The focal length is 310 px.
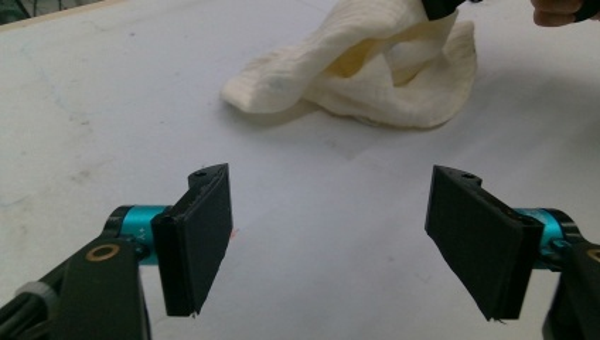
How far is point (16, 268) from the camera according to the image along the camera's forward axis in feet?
0.497

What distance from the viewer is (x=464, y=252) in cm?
8.3

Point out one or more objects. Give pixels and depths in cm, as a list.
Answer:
- cloth (368, 78): 22.0 cm

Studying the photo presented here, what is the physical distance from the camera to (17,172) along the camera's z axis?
0.640 ft

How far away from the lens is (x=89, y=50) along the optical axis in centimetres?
30.1

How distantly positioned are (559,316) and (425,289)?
86 millimetres

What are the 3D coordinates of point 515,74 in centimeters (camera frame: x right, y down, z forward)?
(20.6, -9.0, 28.8)

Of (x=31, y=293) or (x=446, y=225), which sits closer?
(x=31, y=293)

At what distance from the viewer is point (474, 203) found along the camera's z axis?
80mm

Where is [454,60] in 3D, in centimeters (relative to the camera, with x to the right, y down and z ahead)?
(13.8, -9.6, 26.9)

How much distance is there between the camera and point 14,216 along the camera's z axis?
0.172m

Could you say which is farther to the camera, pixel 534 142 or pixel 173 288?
pixel 534 142

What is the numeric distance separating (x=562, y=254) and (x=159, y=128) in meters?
0.231

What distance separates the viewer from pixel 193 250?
0.071 m

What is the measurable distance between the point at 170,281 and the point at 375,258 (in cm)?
11.6

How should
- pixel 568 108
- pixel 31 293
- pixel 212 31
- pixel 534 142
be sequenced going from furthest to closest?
pixel 212 31 → pixel 568 108 → pixel 534 142 → pixel 31 293

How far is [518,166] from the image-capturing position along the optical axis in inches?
8.16

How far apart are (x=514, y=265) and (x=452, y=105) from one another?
207 mm
